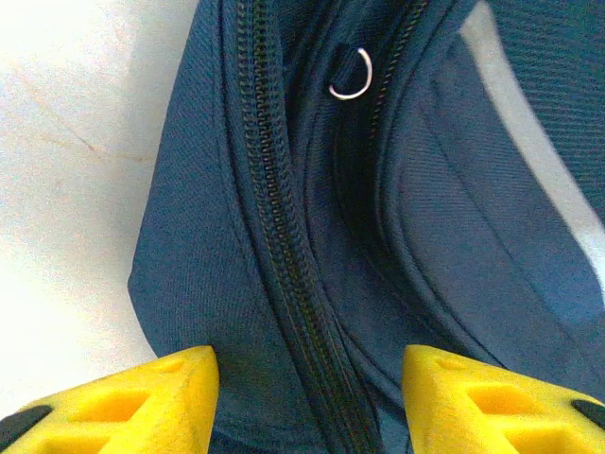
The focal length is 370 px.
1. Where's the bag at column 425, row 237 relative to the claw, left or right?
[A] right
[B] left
[A]
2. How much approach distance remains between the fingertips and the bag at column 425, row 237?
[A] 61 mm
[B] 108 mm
[A]
